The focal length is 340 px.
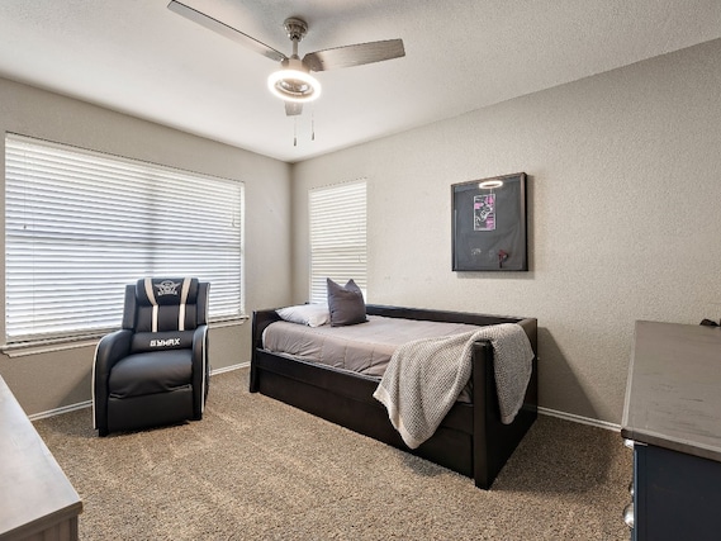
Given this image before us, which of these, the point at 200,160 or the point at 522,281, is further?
the point at 200,160

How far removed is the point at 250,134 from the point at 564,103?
121 inches

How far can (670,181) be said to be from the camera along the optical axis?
2242mm

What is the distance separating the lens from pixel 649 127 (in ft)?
7.59

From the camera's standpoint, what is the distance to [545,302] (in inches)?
109

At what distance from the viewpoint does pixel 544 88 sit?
2.73 m

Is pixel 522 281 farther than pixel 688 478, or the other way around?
pixel 522 281

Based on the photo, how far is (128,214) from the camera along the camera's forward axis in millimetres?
3459

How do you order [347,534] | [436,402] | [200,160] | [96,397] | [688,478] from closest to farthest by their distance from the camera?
[688,478] → [347,534] → [436,402] → [96,397] → [200,160]

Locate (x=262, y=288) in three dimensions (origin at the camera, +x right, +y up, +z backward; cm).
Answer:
(-127, -23, -456)

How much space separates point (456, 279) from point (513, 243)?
25.1 inches

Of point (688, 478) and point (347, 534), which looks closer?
point (688, 478)

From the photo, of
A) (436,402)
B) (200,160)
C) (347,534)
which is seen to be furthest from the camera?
(200,160)

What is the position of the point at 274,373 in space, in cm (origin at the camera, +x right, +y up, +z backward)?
(-80, -96, -324)

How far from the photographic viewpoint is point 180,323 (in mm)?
3242

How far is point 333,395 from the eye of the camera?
269 centimetres

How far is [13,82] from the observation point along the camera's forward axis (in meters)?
2.83

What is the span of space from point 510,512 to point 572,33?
2780mm

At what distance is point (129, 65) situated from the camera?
256 centimetres

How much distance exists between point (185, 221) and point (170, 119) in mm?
1029

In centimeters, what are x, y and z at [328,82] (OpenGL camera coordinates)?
(-24, 149, -273)

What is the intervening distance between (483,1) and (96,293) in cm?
382

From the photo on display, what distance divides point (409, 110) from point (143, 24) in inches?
81.4
